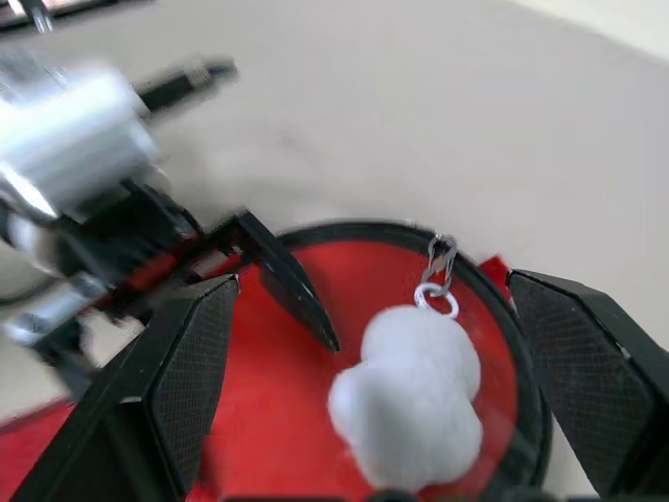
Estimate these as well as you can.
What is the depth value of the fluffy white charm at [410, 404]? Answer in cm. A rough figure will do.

15 cm

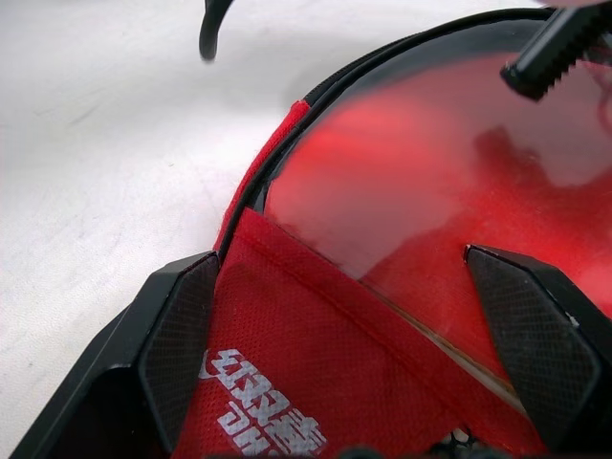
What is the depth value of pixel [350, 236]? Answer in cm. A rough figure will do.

10 cm

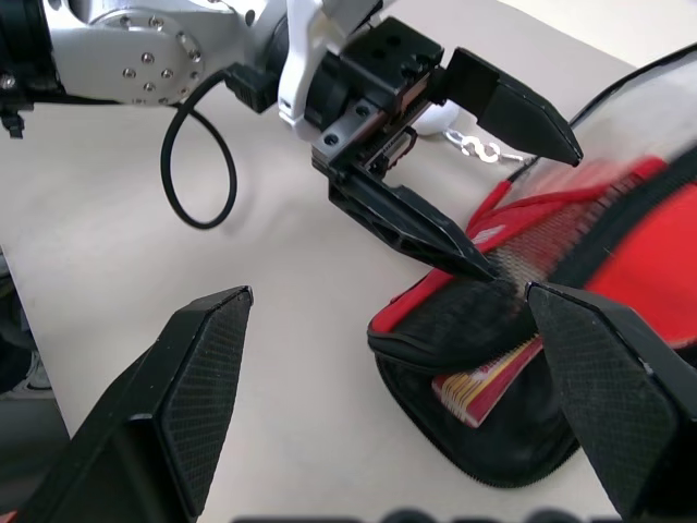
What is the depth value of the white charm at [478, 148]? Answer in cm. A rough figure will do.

36 cm

